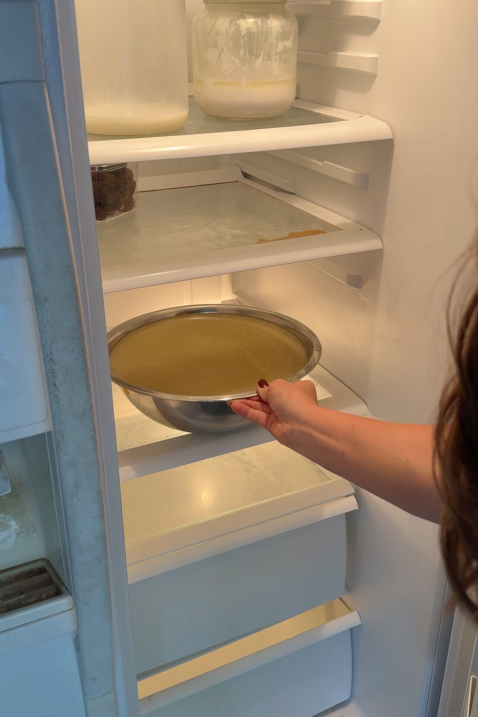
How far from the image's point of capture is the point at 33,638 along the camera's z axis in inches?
24.3

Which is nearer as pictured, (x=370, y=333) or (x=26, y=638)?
(x=26, y=638)

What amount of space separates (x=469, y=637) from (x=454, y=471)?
2.07 feet

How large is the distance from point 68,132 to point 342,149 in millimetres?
695

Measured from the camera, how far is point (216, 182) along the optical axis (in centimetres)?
137

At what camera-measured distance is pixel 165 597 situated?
108cm

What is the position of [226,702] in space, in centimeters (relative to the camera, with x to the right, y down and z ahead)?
(-3, 69, 121)

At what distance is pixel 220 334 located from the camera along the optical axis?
3.61ft

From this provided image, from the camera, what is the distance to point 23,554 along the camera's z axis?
646mm

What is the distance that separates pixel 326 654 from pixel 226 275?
0.92m

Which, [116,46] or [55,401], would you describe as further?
[116,46]

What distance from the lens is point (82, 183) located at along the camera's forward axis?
1.82 feet

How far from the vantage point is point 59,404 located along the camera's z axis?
1.77 ft

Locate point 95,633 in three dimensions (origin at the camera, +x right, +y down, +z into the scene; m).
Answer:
(-0.15, 0.30, 0.64)

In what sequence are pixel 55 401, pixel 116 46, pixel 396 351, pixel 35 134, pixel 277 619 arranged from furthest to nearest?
pixel 277 619
pixel 396 351
pixel 116 46
pixel 55 401
pixel 35 134

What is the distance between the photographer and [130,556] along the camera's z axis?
3.36ft

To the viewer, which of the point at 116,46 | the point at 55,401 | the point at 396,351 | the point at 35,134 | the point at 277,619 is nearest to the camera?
the point at 35,134

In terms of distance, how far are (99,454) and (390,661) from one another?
3.04 feet

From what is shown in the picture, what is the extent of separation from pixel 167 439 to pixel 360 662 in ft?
2.49

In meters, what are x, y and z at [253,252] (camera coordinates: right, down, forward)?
(0.02, -0.17, 0.94)

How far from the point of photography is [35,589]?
25.0 inches

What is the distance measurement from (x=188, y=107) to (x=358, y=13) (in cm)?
30

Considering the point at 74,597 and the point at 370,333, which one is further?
the point at 370,333
